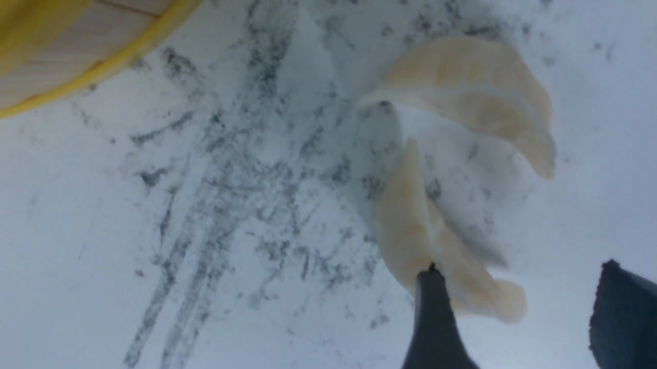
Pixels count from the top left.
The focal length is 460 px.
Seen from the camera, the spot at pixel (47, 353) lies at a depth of 0.140 m.
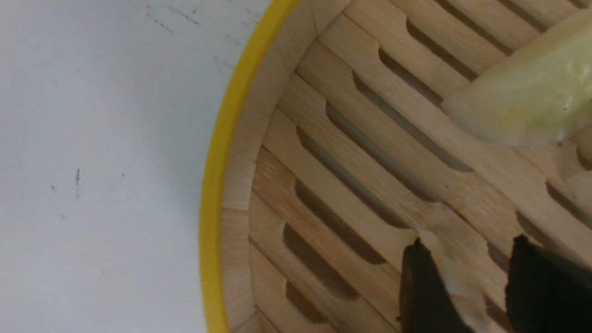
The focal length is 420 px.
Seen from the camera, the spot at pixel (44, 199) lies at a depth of 0.170 m.
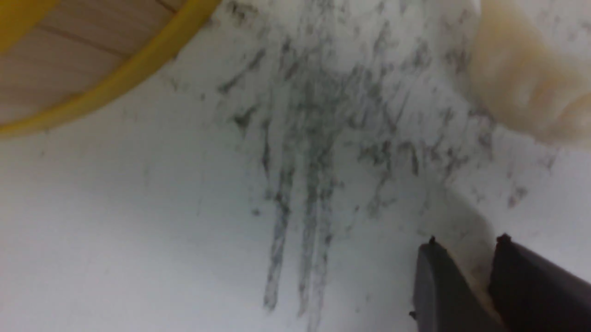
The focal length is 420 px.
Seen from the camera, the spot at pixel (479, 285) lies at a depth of 0.117 m.
